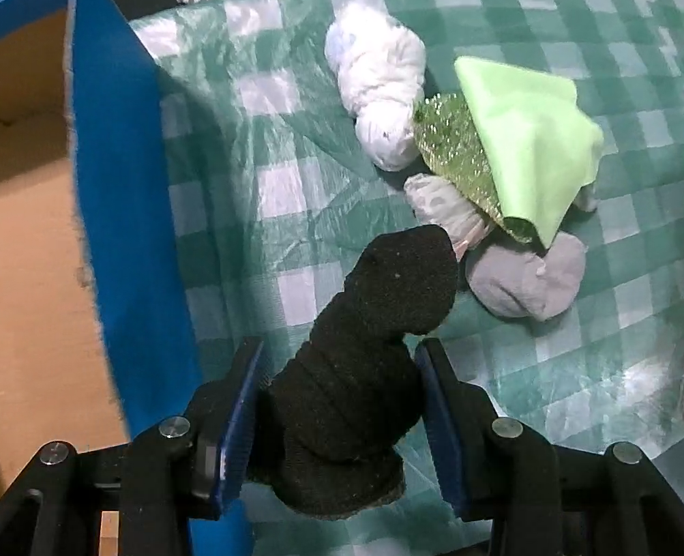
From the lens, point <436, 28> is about 0.23 m away.
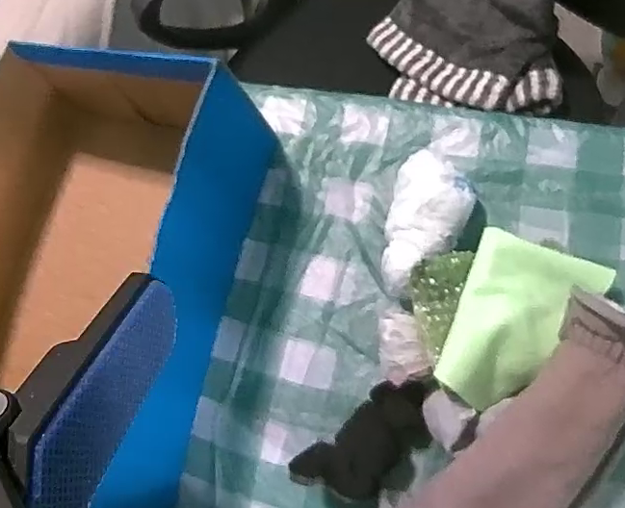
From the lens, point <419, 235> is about 0.36 m away.
